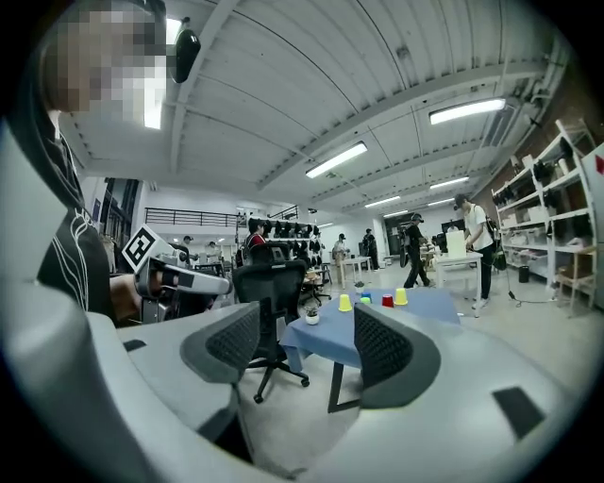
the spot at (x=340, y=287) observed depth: 3.86 metres
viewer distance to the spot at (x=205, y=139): 1.71 metres
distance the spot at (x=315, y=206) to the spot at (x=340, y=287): 2.73 metres
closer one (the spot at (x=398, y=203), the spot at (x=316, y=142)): the spot at (x=316, y=142)
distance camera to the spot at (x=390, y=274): 4.40 metres
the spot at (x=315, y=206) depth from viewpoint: 4.79 metres
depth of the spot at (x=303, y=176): 3.35 metres
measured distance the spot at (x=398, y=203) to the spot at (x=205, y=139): 5.89 metres
